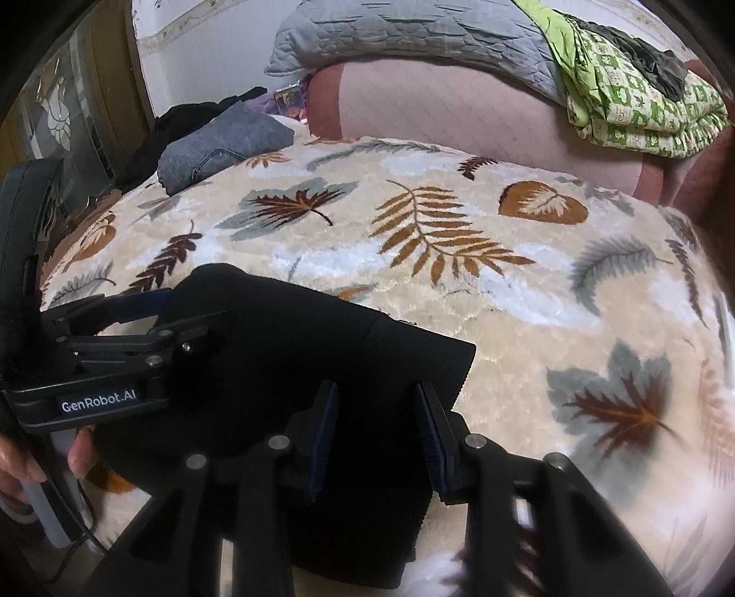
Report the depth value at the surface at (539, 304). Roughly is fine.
20 cm.

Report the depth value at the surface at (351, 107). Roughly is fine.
44 cm.

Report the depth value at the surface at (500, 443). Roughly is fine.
14 cm.

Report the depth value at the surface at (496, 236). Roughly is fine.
25 cm.

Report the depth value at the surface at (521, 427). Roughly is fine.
15 cm.

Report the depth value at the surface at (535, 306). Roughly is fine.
20 cm.

